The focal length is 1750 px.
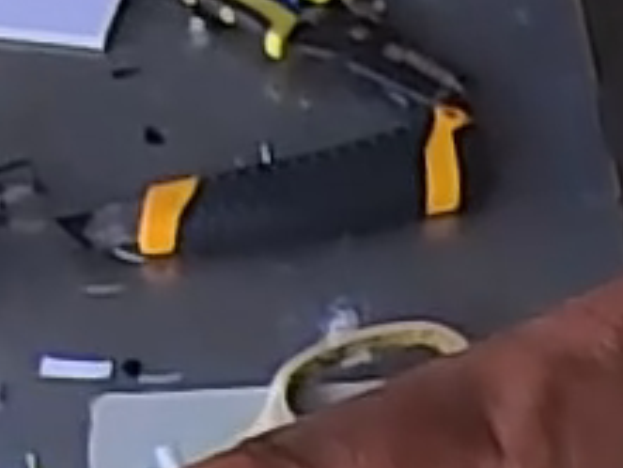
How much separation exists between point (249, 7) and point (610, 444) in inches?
16.92

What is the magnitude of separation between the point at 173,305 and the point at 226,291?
0.067 feet

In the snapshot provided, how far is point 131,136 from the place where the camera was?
0.694 meters

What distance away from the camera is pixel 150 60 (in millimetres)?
721

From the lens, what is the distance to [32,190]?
674mm

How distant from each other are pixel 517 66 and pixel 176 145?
0.142m

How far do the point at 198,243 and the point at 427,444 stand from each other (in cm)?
36.4

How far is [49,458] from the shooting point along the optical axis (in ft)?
1.979

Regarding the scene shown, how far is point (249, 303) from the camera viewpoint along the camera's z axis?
645 mm

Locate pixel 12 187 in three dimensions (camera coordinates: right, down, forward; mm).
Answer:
(-116, -18, 674)

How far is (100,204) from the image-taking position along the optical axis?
0.666 m

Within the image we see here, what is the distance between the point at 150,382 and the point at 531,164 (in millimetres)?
176

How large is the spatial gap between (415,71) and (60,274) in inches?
6.49

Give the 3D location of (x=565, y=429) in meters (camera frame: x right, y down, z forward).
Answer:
(0.044, 0.034, 0.303)

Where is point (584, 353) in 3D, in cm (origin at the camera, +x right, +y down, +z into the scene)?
(4.9, 2.2, 31.5)

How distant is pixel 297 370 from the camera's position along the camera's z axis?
60.6 centimetres

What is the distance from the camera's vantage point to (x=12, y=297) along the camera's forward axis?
2.123 ft

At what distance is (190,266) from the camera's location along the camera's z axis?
0.652 metres
